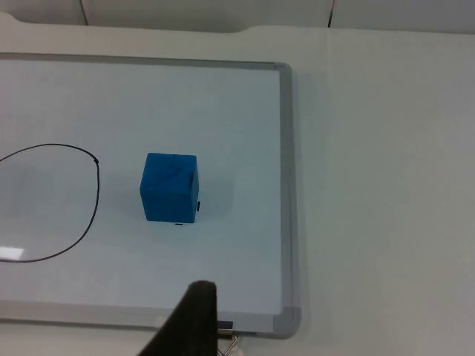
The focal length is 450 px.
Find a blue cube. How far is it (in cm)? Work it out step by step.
Position in the image: (171, 187)
Edge pixels: (168, 222), (171, 154)
Size in pixels = √((171 − 168)² + (222 − 154)²) = 68 px
Real size ≈ 6.8 cm
Depth = focal length × real size ÷ size in pixels = 450 × 6.8 ÷ 68 = 45.0 cm
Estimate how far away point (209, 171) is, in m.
0.51
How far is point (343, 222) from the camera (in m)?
0.47
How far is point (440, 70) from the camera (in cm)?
63.9
